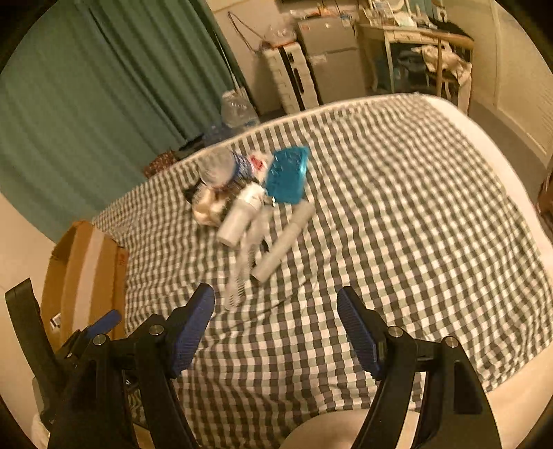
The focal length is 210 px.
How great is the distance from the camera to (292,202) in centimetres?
30.8

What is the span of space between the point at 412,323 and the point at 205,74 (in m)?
2.078

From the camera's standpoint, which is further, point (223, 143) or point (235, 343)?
point (223, 143)

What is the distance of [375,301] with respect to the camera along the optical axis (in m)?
0.207

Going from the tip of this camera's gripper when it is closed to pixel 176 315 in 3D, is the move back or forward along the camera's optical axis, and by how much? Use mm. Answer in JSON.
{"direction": "back", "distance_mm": 50}

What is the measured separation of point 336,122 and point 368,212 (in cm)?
19.2

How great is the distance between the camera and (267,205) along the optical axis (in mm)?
321

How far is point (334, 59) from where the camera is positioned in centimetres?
109.8

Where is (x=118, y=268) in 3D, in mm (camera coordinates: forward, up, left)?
(341, -75, 322)

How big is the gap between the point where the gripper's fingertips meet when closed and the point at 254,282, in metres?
0.143

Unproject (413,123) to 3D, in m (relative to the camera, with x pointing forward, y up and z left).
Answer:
(0.296, 0.199, -0.252)

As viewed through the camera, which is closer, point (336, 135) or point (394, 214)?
point (394, 214)

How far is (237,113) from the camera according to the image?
1.290m

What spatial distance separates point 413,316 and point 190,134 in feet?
7.441

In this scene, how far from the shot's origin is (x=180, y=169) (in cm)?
42.2

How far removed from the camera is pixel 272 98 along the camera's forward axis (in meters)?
1.659

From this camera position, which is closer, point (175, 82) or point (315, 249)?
point (315, 249)

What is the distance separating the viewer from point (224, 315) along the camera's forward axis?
0.252 meters

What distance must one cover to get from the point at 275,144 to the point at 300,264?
8.79 inches

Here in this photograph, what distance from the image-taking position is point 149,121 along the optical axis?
1492mm

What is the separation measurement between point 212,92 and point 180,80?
1.077ft

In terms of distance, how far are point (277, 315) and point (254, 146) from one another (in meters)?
0.296

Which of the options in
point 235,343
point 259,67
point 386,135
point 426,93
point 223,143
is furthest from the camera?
point 259,67

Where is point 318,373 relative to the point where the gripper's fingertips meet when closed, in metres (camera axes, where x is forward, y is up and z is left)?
(0.054, -0.112, -0.043)

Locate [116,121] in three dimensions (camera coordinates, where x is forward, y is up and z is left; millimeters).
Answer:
(1114, 840, 1216)

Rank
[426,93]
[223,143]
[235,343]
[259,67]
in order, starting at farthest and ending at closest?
1. [259,67]
2. [426,93]
3. [223,143]
4. [235,343]

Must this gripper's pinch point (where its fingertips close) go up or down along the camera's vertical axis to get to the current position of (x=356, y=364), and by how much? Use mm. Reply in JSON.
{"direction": "down", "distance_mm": 100}
